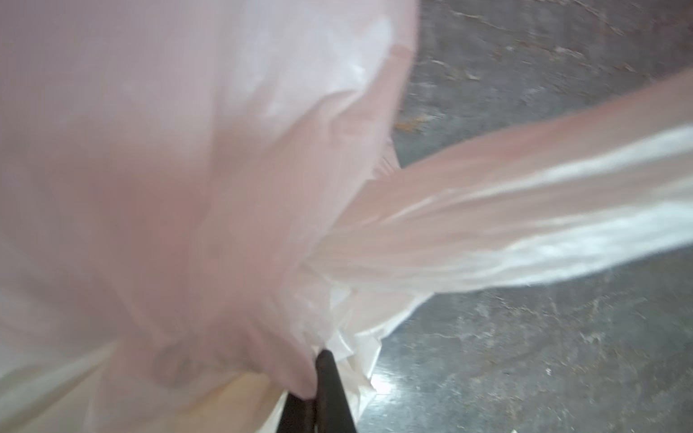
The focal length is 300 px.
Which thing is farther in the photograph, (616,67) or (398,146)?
(616,67)

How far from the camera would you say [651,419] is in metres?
0.36

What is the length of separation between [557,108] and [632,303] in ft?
0.67

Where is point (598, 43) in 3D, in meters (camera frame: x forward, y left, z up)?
(0.283, -0.220, 0.143)

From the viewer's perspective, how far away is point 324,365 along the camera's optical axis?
8.2 cm

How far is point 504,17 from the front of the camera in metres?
0.24

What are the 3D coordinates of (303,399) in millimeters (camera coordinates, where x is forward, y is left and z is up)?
(73, 10, -39)

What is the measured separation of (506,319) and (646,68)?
0.870 feet

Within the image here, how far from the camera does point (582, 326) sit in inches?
12.16

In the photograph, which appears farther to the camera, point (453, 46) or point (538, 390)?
point (538, 390)

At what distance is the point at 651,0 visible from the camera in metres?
0.31

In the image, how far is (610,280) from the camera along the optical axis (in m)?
0.32

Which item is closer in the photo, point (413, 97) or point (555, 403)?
point (413, 97)

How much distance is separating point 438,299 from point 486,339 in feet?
0.20

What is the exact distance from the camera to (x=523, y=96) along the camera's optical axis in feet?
0.84

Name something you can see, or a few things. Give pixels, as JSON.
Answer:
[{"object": "knot", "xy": [323, 301]}]

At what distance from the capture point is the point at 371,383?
8.85 inches

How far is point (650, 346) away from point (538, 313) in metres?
0.17
